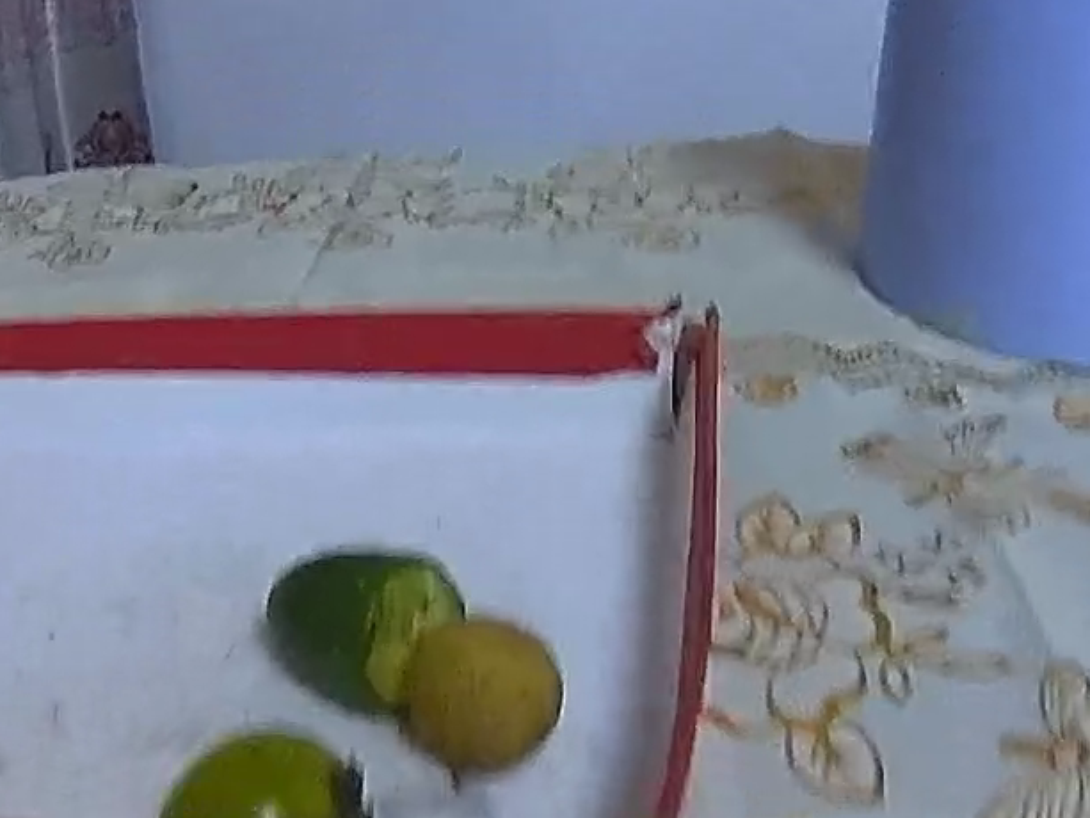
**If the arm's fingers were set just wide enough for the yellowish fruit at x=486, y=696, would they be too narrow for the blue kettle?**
yes

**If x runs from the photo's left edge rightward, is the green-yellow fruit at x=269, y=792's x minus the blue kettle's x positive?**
no

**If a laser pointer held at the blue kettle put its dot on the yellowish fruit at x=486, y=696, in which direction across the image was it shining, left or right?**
left

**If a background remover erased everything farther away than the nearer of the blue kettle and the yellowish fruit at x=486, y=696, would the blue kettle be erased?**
yes

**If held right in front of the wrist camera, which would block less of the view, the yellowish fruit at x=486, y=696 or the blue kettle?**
the yellowish fruit

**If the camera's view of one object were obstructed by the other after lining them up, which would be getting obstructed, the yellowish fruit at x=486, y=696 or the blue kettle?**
the blue kettle

